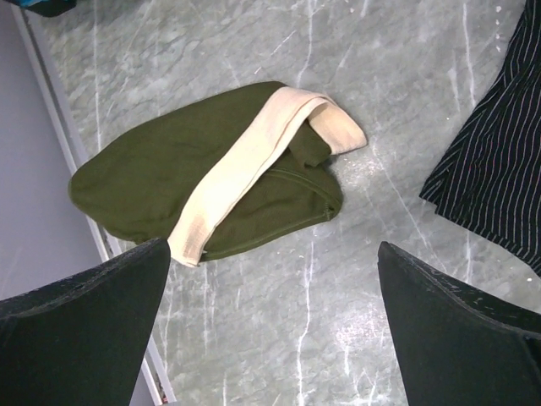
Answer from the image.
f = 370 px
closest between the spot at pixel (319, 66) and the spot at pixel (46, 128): the spot at pixel (319, 66)
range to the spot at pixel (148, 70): 37.0 cm
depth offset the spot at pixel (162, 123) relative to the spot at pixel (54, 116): -8.8 cm
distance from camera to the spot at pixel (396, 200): 30.2 cm
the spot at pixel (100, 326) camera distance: 9.7 cm
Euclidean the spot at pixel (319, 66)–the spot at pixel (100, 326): 27.9 cm
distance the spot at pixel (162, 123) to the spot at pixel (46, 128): 19.2 cm
